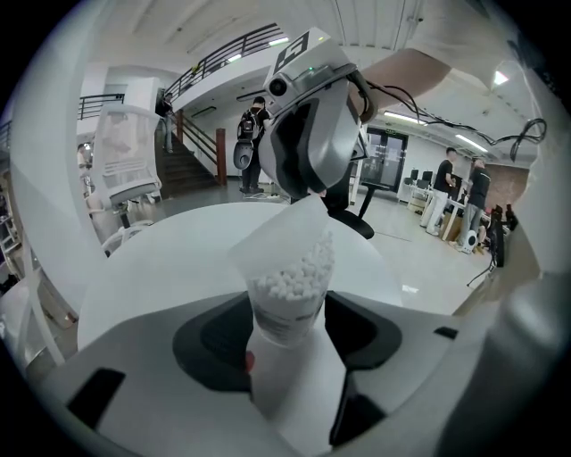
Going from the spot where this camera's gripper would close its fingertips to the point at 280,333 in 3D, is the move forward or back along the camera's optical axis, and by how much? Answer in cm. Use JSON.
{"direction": "back", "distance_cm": 2.8}

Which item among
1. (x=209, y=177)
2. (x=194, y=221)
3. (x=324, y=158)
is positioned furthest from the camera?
(x=209, y=177)

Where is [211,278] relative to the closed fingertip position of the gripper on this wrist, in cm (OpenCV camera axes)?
(-11.2, 1.5, 5.3)

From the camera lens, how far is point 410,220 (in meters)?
2.49

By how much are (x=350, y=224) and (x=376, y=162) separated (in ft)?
12.32

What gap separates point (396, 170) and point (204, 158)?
5515 millimetres

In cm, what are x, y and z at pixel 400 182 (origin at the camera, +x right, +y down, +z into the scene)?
(337.3, -136.6, 325.4)

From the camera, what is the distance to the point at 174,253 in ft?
0.62

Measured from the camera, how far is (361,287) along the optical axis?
15.8 centimetres

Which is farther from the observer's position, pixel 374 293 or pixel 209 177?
pixel 209 177

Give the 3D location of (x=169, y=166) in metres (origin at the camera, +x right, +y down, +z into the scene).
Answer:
(-2.447, -1.267, 2.099)

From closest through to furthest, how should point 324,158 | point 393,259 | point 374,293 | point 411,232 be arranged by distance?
point 324,158, point 374,293, point 393,259, point 411,232

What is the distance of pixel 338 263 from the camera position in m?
0.20

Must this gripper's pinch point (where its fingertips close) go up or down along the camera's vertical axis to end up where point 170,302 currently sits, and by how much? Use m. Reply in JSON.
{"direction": "down", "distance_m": 0.033}

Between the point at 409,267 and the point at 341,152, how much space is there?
184.3 cm

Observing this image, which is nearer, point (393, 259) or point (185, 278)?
point (185, 278)

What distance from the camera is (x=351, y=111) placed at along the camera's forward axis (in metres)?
0.07

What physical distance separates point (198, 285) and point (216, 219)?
20.1 centimetres

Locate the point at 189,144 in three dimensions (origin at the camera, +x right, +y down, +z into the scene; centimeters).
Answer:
(-276.6, -236.0, 293.4)

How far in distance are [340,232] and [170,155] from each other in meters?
3.77

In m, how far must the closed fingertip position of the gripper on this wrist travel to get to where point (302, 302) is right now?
0.05

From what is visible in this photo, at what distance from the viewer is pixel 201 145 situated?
9.103ft

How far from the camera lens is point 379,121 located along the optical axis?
8.912 ft

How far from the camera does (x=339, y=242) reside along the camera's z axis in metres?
0.25

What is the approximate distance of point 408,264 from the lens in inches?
49.12

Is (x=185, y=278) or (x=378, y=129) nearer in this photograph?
(x=185, y=278)

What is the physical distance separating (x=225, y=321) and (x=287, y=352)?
85mm
